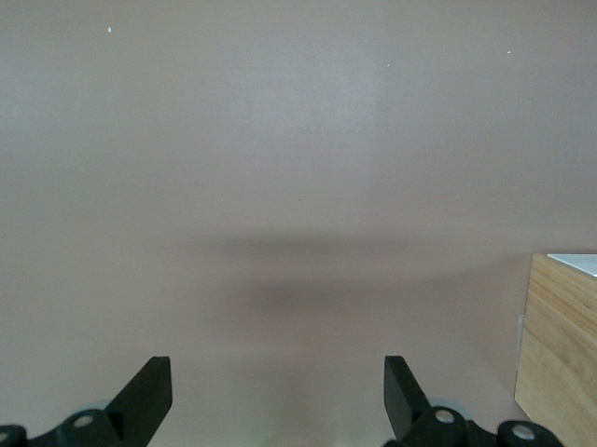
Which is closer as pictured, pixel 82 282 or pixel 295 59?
pixel 295 59

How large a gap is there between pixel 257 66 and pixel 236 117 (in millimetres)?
78

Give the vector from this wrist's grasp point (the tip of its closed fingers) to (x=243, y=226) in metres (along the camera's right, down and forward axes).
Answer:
(-0.080, -0.063, 0.402)

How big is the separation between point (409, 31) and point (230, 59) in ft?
0.830

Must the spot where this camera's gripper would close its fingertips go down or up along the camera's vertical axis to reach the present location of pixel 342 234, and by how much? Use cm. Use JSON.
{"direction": "up", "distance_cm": 5.2}

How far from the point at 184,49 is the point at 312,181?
26.3cm

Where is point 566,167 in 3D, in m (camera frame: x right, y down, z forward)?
(0.389, -0.088, 0.525)

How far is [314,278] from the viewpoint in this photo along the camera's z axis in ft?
1.903

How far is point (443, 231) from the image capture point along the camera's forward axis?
0.554m

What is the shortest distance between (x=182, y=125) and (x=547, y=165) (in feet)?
1.776

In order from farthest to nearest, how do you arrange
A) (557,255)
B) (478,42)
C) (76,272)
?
1. (76,272)
2. (557,255)
3. (478,42)

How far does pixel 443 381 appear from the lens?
1.999 feet

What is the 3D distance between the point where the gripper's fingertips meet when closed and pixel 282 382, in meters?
0.504

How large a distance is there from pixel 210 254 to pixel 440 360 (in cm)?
42.0

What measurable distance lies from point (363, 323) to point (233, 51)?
0.461m

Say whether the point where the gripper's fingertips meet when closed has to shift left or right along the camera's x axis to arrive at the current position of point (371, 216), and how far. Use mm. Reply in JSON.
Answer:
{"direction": "right", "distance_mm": 118}

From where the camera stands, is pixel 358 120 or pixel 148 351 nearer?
pixel 358 120

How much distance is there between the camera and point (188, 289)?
0.594 metres

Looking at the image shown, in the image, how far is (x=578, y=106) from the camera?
1.660 feet

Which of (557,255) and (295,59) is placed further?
(557,255)

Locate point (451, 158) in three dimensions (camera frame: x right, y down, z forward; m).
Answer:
(0.220, -0.101, 0.530)

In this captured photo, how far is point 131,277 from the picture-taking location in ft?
1.949

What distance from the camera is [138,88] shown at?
0.528 metres

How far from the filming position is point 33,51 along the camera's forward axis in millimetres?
524

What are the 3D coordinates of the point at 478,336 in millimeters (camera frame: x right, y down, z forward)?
(290, 179, 589)

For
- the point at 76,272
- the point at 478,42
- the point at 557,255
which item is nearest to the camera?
the point at 478,42

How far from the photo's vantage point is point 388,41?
499 mm
